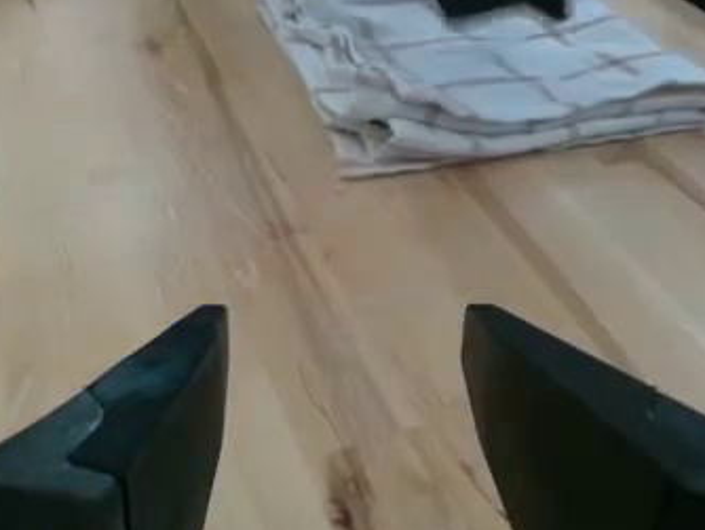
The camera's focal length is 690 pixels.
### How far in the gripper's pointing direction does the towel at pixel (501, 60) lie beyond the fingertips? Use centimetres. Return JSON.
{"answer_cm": 33.5}

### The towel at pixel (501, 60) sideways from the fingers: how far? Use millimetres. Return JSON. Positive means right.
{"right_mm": 121}

